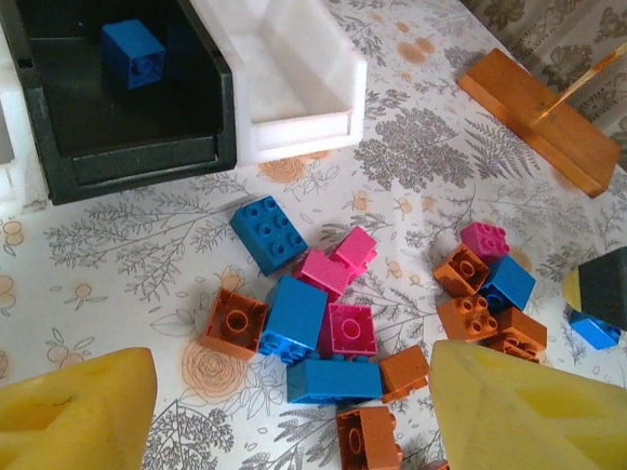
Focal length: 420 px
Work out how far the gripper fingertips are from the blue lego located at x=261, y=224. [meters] 0.201 meters
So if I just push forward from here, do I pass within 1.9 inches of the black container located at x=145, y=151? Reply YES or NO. NO
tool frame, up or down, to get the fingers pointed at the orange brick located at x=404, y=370 down
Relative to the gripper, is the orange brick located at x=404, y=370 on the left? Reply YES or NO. NO
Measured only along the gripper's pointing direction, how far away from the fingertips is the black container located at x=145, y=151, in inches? 7.2 inches
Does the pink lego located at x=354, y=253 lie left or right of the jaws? right
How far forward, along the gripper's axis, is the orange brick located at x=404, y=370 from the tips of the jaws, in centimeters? 11.9 centimeters
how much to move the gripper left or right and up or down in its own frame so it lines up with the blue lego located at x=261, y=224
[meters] left: 0.019 meters, down: 0.064 meters
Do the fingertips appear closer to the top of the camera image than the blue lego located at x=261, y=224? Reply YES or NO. NO
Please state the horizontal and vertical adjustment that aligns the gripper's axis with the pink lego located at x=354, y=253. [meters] right: 0.045 meters, down: 0.081 meters
